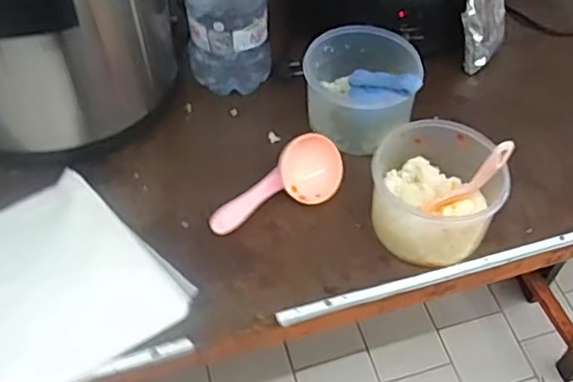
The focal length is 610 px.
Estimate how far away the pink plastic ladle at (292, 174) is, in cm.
84.7
